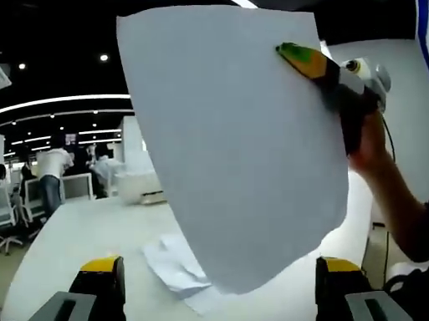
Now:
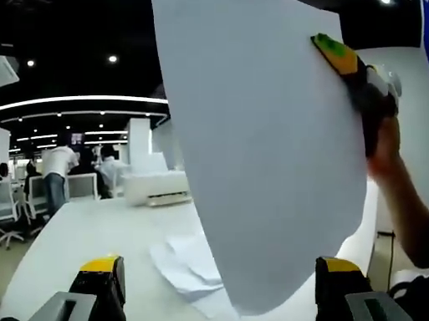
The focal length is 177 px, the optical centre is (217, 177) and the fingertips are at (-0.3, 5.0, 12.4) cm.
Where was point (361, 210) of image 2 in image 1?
[344, 205]
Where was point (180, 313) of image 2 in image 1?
[172, 311]
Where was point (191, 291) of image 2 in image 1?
[183, 288]
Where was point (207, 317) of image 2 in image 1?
[199, 314]
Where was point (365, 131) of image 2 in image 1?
[344, 130]
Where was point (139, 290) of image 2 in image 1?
[134, 288]
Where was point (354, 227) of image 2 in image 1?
[338, 220]
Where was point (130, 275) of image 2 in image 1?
[129, 274]
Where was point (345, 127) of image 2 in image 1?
[321, 128]
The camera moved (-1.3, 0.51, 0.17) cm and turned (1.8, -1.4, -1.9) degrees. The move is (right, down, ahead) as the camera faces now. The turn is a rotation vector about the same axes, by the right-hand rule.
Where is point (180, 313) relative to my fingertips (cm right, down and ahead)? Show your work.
Match in image 1: (172, 311)
Lens distortion: too large to triangulate
Depth ≈ 18.1 cm
Right of the camera ≈ -5.0 cm
Down from the camera ≈ 18.4 cm
From the fingertips = (right, down, depth) - fingertips = (-5.0, 18.4, 18.1) - (-0.3, 5.0, 12.4) = (-4.7, 13.4, 5.7) cm
Between the fingers? no
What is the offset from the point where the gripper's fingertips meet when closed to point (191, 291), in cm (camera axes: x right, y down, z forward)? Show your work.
Match in image 1: (183, 288)
Lens distortion: too large to triangulate
Depth ≈ 22.4 cm
Right of the camera ≈ -3.9 cm
Down from the camera ≈ 17.2 cm
From the fingertips = (right, down, depth) - fingertips = (-3.9, 17.2, 22.4) - (-0.3, 5.0, 12.4) = (-3.6, 12.2, 10.0) cm
Between the fingers? no
